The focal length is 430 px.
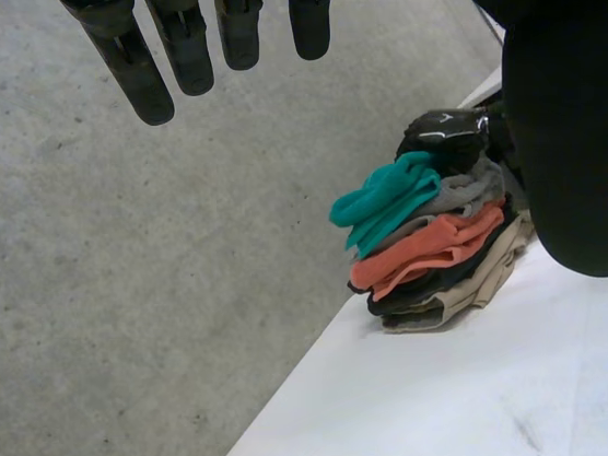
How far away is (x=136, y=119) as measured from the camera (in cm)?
81.6

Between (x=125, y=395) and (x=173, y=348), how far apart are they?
98 mm

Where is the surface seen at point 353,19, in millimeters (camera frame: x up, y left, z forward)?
(708, -169, 1428)

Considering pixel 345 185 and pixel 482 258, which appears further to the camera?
pixel 345 185

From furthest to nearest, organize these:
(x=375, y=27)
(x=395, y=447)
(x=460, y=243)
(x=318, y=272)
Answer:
1. (x=375, y=27)
2. (x=318, y=272)
3. (x=460, y=243)
4. (x=395, y=447)

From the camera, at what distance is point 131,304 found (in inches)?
27.52

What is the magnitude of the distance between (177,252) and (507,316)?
0.546 metres

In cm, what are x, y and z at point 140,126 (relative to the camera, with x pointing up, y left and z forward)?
(19.2, 30.7, 81.8)

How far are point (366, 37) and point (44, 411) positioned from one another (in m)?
1.361

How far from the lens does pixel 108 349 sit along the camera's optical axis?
2.154 ft

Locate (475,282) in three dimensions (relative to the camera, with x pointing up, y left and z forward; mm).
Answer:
(-74, -230, 568)

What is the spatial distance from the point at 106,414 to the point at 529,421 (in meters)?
0.554

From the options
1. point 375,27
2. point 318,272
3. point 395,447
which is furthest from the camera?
point 375,27

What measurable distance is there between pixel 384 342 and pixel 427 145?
1.007 feet

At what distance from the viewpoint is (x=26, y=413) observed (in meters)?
0.574

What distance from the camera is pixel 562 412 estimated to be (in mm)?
341

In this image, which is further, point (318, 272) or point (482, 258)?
point (318, 272)

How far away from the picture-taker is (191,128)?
2.910ft

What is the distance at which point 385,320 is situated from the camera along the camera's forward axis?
688 millimetres

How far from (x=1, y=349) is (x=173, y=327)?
23.1 centimetres

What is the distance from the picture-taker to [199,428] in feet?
2.283

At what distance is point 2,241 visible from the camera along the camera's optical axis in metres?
0.624

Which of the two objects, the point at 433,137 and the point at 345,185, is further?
the point at 345,185
